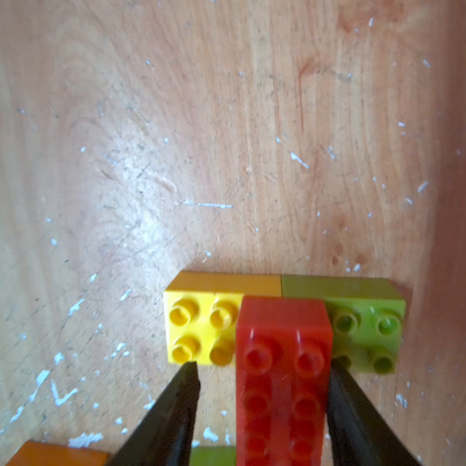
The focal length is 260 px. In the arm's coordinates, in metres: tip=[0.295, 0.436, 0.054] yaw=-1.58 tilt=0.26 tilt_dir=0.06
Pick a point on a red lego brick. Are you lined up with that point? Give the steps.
Red lego brick: at (282, 379)
Spot straight below the gripper: (264, 376)
Offset right in the picture ≈ 0.006 m
Offset up in the picture ≈ 0.003 m
Picture right, in the arm's axes = (cos(yaw), sin(yaw)) = (cos(-1.58), sin(-1.58)) = (-0.009, -1.000)
Picture up, in the arm's axes = (-sin(yaw), cos(yaw)) = (1.000, -0.009)
Move = offset right × picture right + offset up × picture up = 0.006 × (-0.009, -1.000) + 0.003 × (1.000, -0.009) = (0.003, -0.006) m
New position = tip + move = (0.295, 0.436) + (0.003, -0.006) = (0.298, 0.430) m
Length of the move = √(0.003² + (-0.006)²) = 0.007 m
Lined up (within 0.02 m)? 0.007 < 0.02, so yes
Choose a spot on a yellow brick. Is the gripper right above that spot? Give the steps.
Yellow brick: at (201, 331)
Spot straight below the gripper: (264, 376)
Offset right in the picture ≈ -0.026 m
Offset up in the picture ≈ 0.008 m
Picture right, in the arm's axes = (cos(yaw), sin(yaw)) = (cos(-1.58), sin(-1.58)) = (-0.009, -1.000)
Picture up, in the arm's axes = (-sin(yaw), cos(yaw)) = (1.000, -0.009)
Move = offset right × picture right + offset up × picture up = -0.026 × (-0.009, -1.000) + 0.008 × (1.000, -0.009) = (0.008, 0.026) m
New position = tip + move = (0.295, 0.436) + (0.008, 0.026) = (0.303, 0.462) m
Length of the move = √(0.008² + 0.026²) = 0.027 m
Lined up (within 0.02 m)? 0.027 ≥ 0.02, so no
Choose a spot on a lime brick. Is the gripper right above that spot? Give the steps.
Lime brick: at (368, 331)
Spot straight below the gripper: (264, 376)
Offset right in the picture ≈ 0.042 m
Offset up in the picture ≈ 0.009 m
Picture right, in the arm's axes = (cos(yaw), sin(yaw)) = (cos(-1.58), sin(-1.58)) = (-0.009, -1.000)
Picture up, in the arm's axes = (-sin(yaw), cos(yaw)) = (1.000, -0.009)
Move = offset right × picture right + offset up × picture up = 0.042 × (-0.009, -1.000) + 0.009 × (1.000, -0.009) = (0.009, -0.042) m
New position = tip + move = (0.295, 0.436) + (0.009, -0.042) = (0.304, 0.394) m
Length of the move = √(0.009² + (-0.042)²) = 0.043 m
Lined up (within 0.02 m)? 0.043 ≥ 0.02, so no
